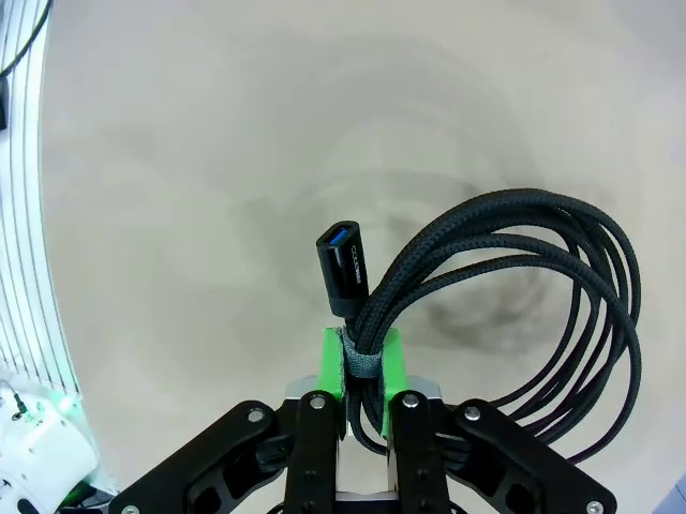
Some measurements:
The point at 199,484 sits 7.8 centimetres from the camera.
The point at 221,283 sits 20.4 centimetres from the camera.
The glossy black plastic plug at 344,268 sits 12.7 centimetres from the camera.
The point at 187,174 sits 18.5 centimetres from the camera.
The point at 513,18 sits 14.6 centimetres from the camera.
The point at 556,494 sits 6.8 centimetres from the camera.
